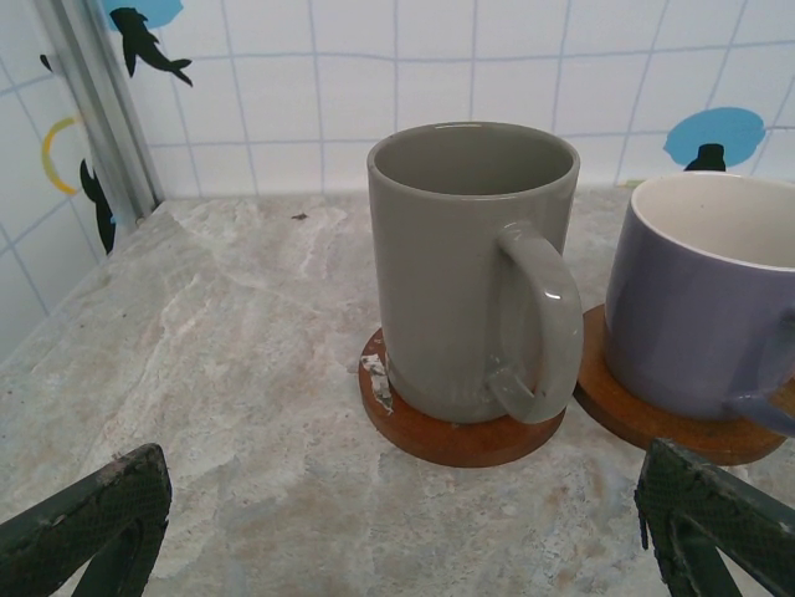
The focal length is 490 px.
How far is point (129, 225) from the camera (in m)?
0.490
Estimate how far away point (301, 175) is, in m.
0.502
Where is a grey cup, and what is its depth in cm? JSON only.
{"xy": [472, 268], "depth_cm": 17.0}
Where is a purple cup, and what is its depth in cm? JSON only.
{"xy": [702, 292], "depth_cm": 18.1}
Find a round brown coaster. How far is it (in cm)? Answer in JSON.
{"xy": [429, 433], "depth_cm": 22.4}
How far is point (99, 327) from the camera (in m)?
0.317
